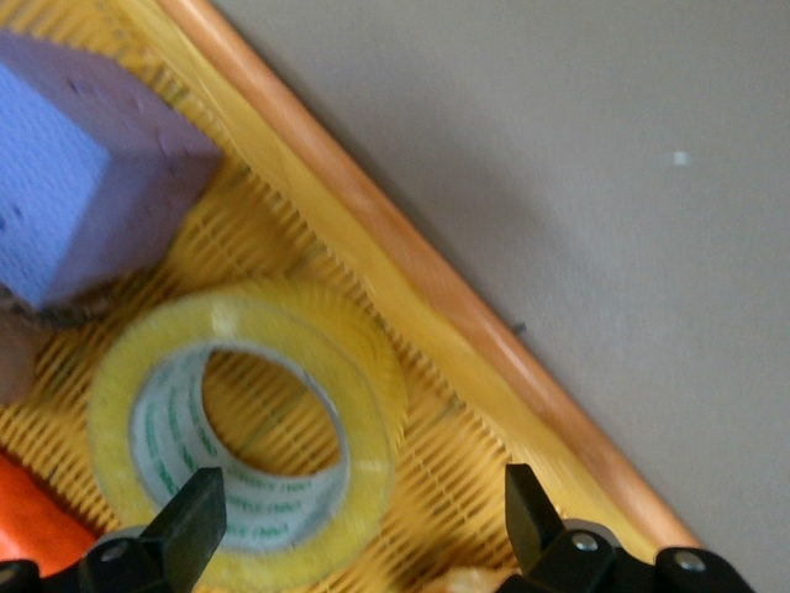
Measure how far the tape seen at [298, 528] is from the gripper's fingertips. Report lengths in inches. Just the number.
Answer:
1.5
